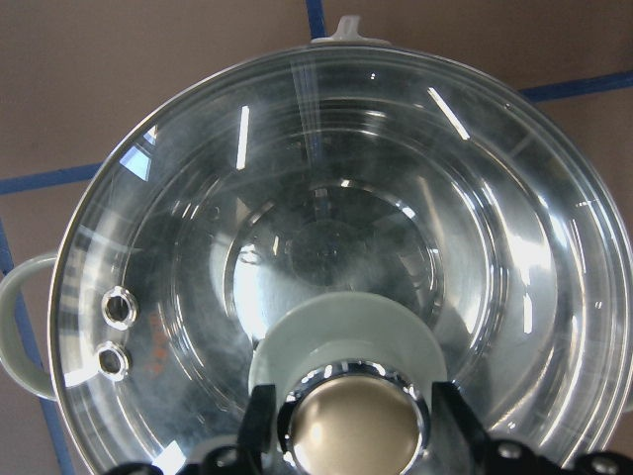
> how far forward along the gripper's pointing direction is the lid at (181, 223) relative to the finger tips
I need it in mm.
roughly 64 mm
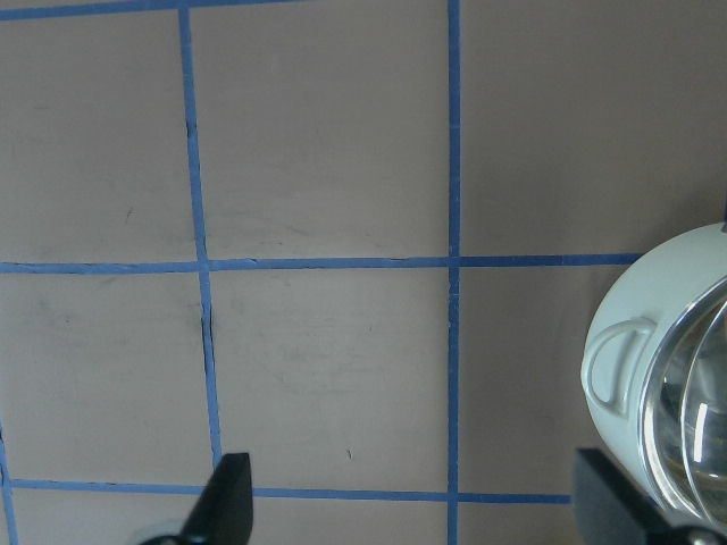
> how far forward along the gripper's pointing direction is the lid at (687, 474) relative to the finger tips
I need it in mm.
roughly 242 mm
